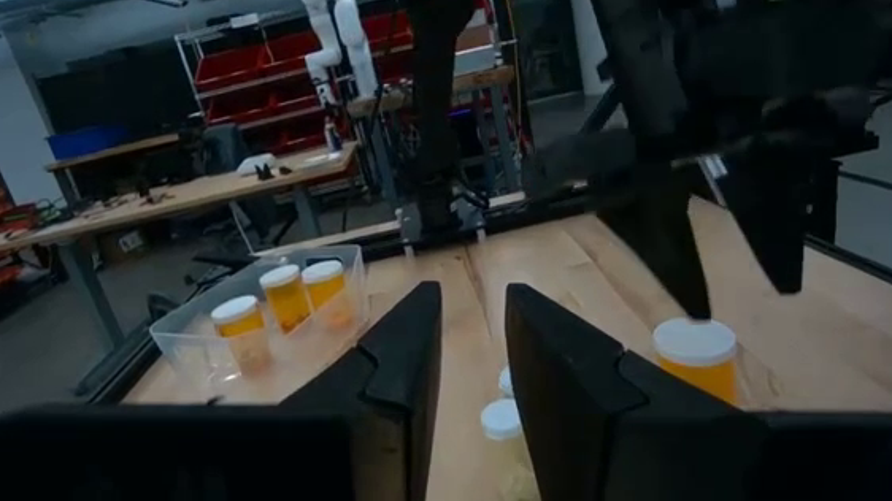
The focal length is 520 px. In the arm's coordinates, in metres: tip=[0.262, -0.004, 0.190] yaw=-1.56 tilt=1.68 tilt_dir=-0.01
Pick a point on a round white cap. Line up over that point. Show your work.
Round white cap: at (694, 343)
Where the gripper would land: below the picture
Offset right in the picture ≈ 0.120 m
Offset up in the picture ≈ 0.179 m
Picture right, in the arm's axes = (cos(yaw), sin(yaw)) = (cos(-1.56), sin(-1.56)) = (0.011, -1.000)
Picture up, in the arm's axes = (-sin(yaw), cos(yaw)) = (1.000, 0.011)
Move = offset right * picture right + offset up * picture up = 0.120 * (0.011, -1.000) + 0.179 * (1.000, 0.011) = (0.180, -0.118) m
Goal = tip + move = (0.262, -0.004) + (0.180, -0.118) = (0.442, -0.122) m
Length of the move = sqrt(0.180^2 + (-0.118)^2) = 0.215 m
Lined up before moving (within 0.02 m)? 0.215 >= 0.02, so no
